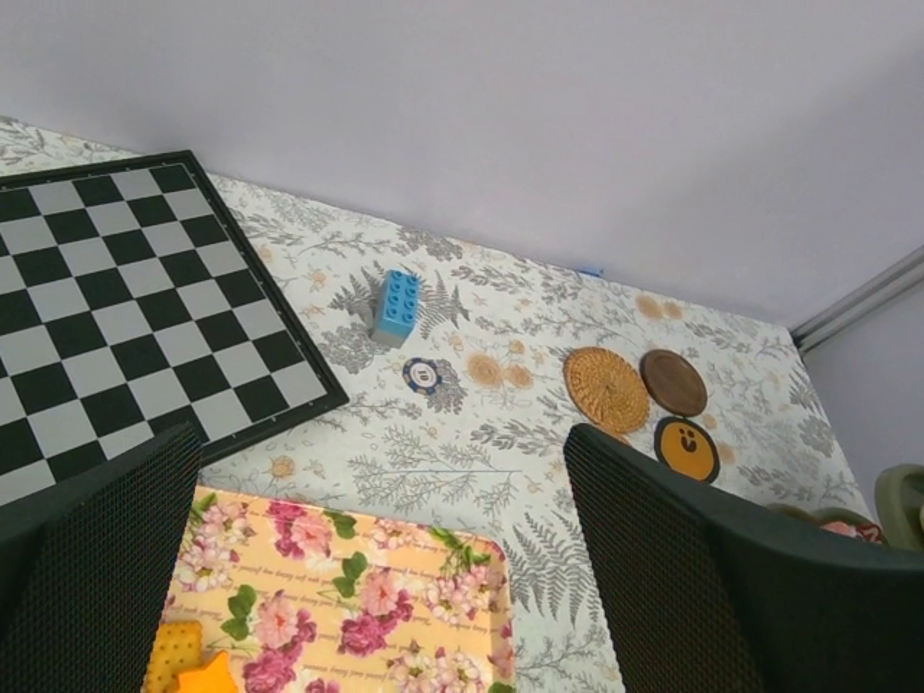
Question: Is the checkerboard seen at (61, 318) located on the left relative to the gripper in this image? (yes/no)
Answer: yes

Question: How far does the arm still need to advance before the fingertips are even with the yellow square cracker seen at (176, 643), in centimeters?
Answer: 3.1 cm in the pointing direction.

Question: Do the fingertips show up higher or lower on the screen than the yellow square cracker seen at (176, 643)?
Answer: In the photo, the fingertips appear higher than the yellow square cracker seen at (176, 643).

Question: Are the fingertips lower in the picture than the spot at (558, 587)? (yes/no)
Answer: No.

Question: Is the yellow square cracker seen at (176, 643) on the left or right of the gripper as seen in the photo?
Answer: Left for the yellow square cracker seen at (176, 643).

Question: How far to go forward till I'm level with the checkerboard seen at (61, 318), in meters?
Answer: Close to 0.249 m.

